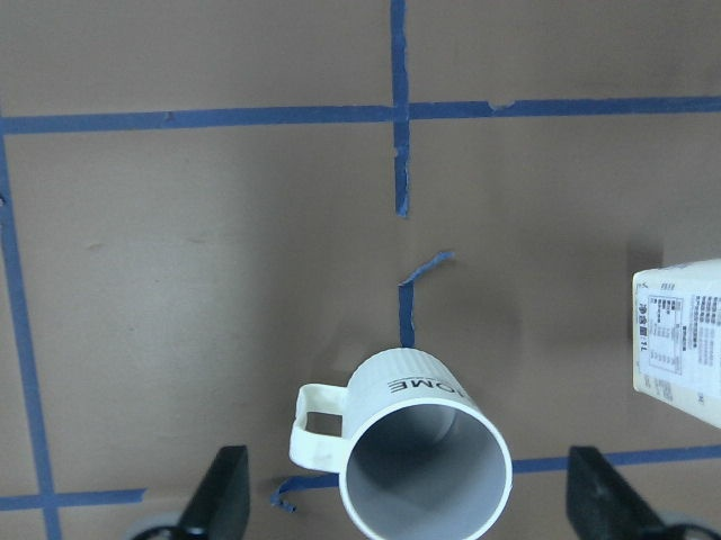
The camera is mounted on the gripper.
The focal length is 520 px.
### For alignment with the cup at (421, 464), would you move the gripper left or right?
Right

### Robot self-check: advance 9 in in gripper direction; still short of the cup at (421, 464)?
No

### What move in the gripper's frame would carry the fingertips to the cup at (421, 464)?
Right 0.9 in; down 3.2 in; forward 6.3 in

